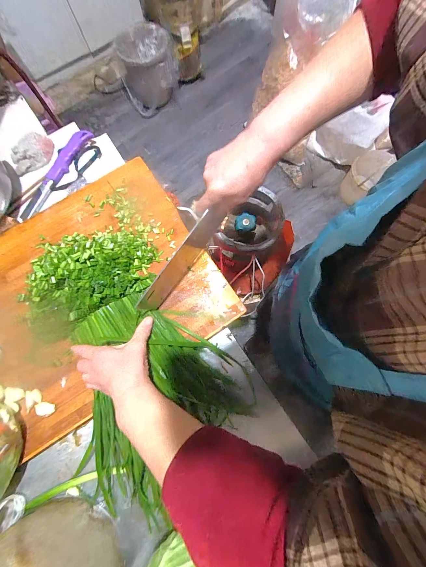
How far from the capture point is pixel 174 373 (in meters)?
0.380

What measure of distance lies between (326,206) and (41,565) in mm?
1531

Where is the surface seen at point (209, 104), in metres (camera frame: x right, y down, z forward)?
(-0.021, -1.099, 1.471)

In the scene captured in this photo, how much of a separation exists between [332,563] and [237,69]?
2.090 meters

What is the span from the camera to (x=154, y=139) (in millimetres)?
1371

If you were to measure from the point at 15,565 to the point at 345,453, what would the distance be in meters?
0.366

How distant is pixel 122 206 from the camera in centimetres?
46.4

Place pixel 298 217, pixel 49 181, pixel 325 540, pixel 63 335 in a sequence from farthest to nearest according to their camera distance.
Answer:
pixel 298 217, pixel 49 181, pixel 63 335, pixel 325 540

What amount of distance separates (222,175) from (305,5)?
110.5cm

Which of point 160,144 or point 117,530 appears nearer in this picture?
point 117,530

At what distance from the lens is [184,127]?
1410mm

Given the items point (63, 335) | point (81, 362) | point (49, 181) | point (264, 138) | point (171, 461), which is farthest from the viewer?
point (49, 181)

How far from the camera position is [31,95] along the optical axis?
1.086 metres

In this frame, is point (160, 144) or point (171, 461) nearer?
point (171, 461)

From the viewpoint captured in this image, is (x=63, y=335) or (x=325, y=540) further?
(x=63, y=335)

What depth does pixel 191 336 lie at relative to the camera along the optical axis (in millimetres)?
415

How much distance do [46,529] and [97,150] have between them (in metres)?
0.781

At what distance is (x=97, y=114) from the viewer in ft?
4.615

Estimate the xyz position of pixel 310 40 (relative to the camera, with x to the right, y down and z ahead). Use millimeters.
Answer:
(404, -1006, 990)

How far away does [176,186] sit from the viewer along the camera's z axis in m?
1.328

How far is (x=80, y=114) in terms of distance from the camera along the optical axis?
136.1 cm

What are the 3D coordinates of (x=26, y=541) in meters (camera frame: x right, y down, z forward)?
(-0.224, 0.311, 0.289)

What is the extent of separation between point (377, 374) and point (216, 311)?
0.273 metres
